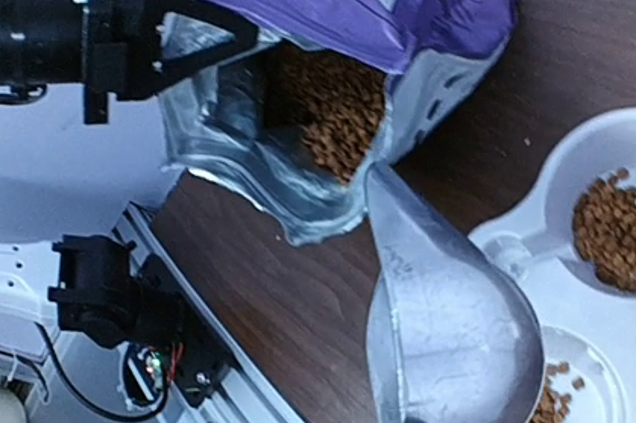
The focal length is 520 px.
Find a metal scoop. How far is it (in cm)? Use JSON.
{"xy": [454, 350], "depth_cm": 9.2}
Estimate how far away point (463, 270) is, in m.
0.103
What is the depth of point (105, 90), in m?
0.215
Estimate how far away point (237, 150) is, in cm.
32.0
